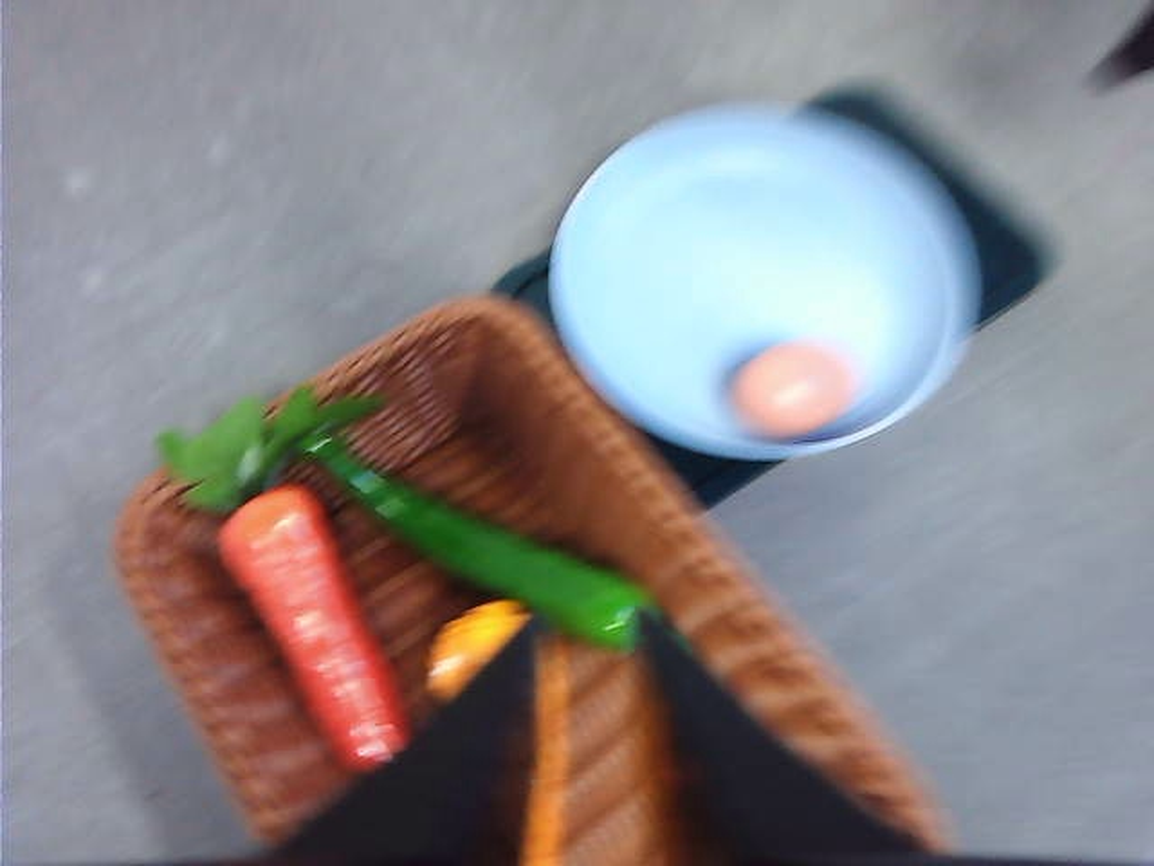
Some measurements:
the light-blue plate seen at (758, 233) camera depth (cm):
46
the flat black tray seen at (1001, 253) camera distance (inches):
18
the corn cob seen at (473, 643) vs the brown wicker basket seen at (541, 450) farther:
brown wicker basket
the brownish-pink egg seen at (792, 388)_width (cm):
5
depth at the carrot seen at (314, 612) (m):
0.33
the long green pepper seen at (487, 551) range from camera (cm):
35
